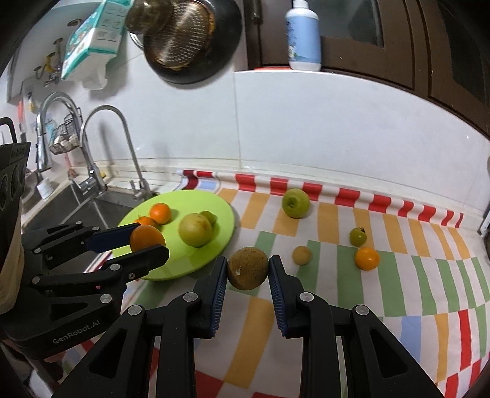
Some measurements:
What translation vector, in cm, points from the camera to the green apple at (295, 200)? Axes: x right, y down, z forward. (7.8, -1.6, 30.3)
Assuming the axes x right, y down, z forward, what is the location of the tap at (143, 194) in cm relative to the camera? (-24.5, -3.9, 39.7)
